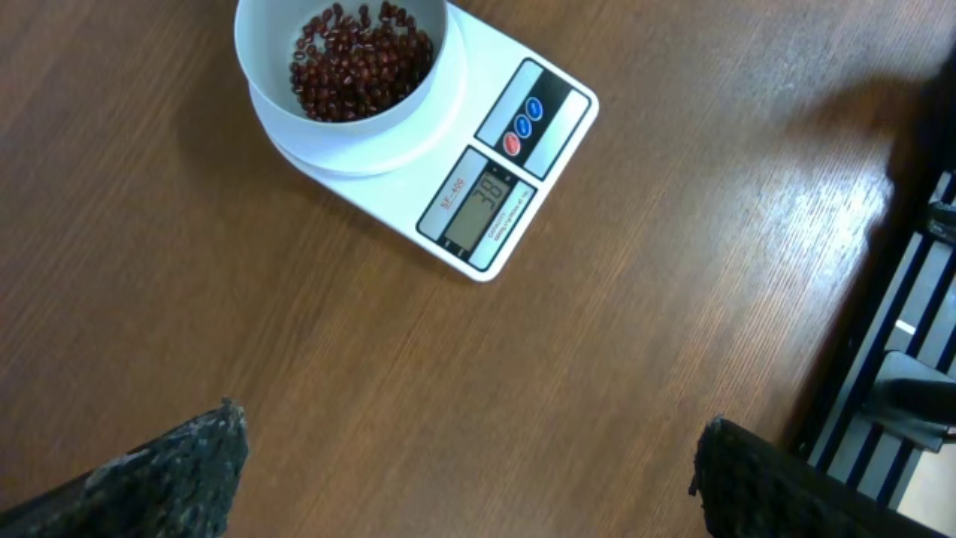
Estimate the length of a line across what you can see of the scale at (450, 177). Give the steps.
Real size ≈ 15.2 cm
Edge pixels: (376, 217), (494, 30)
Size in pixels = √((494 - 376)² + (217 - 30)²) = 221 px
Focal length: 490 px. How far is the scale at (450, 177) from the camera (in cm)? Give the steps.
Distance = focal length × real size / size in pixels = 490 × 15.2 / 221 = 33.7 cm
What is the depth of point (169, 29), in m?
0.365
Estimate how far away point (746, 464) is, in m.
0.083
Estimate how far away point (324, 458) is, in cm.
32.6
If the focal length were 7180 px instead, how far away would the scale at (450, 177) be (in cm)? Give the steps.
Distance = focal length × real size / size in pixels = 7180 × 15.2 / 221 = 493.8 cm
